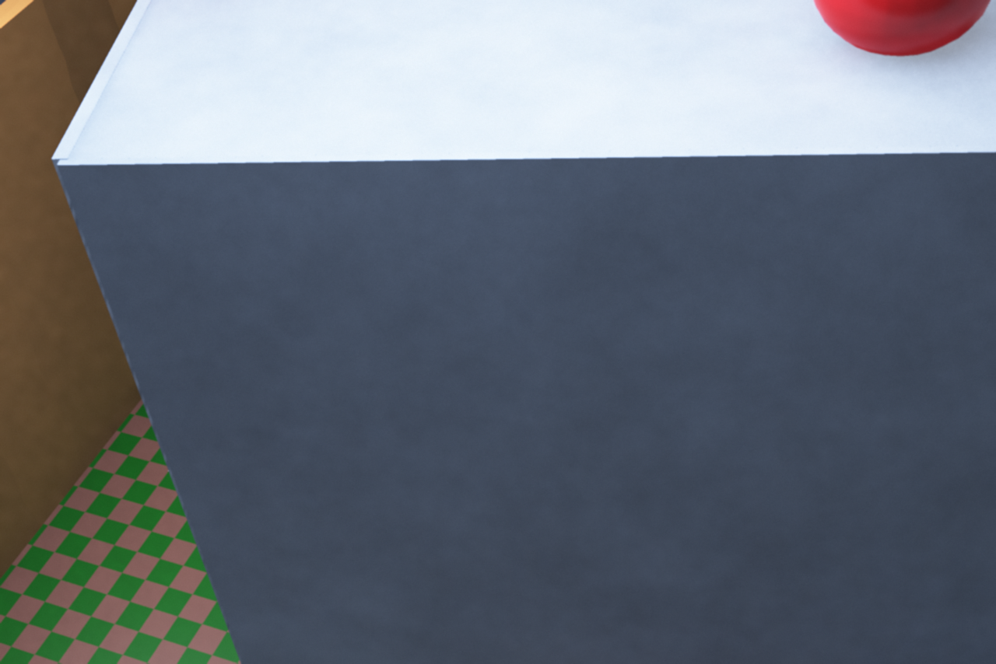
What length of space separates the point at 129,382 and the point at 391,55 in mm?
661

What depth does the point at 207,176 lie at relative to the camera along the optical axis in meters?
0.549

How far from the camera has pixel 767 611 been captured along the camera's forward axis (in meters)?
0.716

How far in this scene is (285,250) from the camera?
0.573 metres

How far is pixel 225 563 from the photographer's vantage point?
73.0 cm

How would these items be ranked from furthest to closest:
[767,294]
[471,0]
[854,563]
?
[854,563]
[471,0]
[767,294]

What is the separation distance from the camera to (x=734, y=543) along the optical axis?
68.0 cm

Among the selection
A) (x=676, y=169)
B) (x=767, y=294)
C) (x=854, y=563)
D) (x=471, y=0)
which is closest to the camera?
(x=676, y=169)

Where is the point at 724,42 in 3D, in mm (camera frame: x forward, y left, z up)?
(578, -95, 122)

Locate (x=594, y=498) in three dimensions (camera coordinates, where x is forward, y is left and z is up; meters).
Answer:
(0.665, -0.047, -0.080)

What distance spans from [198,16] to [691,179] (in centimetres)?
25.0

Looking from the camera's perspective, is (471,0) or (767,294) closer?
(767,294)

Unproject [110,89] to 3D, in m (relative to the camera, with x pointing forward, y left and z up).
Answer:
(0.591, 0.167, 0.105)

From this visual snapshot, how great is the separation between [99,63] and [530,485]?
574 millimetres

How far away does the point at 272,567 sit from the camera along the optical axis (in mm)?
728

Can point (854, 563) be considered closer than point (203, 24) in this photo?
No

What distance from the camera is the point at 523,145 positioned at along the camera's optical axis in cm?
53.6

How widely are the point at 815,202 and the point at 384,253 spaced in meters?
0.175

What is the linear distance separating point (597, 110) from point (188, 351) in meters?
0.216

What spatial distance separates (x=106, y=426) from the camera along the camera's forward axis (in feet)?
3.789

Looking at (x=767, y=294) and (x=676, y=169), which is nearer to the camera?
(x=676, y=169)

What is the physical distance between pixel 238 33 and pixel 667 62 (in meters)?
0.194

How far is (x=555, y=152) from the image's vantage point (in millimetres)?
531
